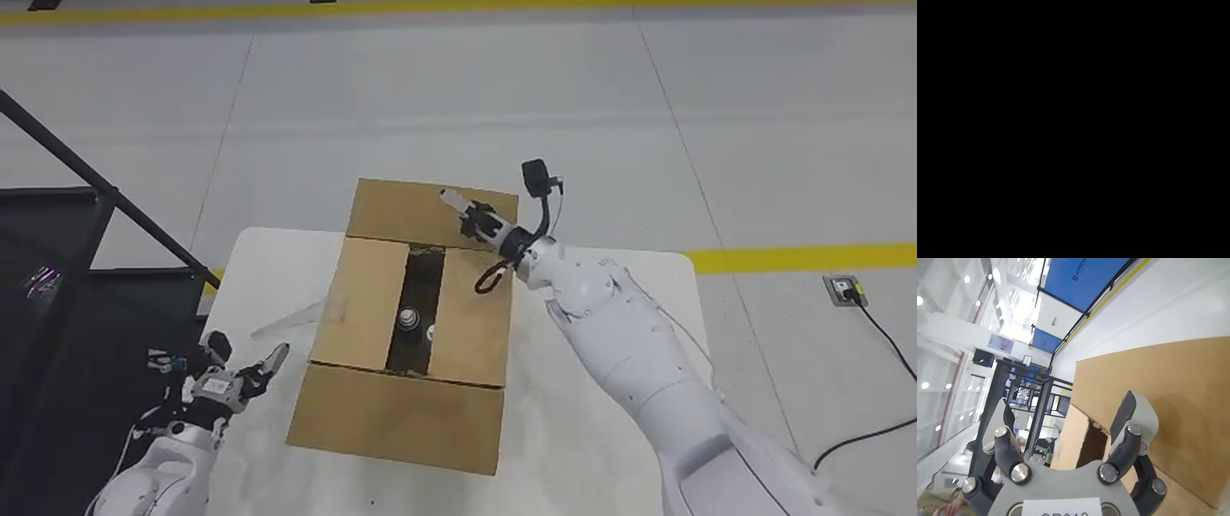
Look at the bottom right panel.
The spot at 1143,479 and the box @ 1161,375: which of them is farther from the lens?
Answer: The box @ 1161,375
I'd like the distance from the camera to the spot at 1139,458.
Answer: 7.8 centimeters
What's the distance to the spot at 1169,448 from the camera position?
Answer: 10.0 centimeters
